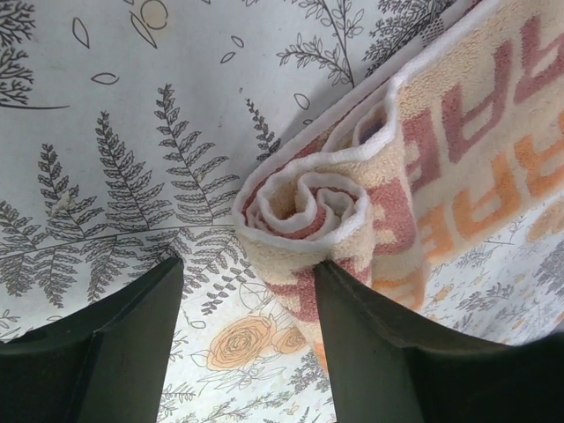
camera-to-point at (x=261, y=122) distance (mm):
134
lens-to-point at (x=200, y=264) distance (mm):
154
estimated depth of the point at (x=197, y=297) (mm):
163
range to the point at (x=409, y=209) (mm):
154
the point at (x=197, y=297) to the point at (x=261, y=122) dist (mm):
81
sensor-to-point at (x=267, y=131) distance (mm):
137
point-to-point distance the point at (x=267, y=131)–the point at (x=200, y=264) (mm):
60
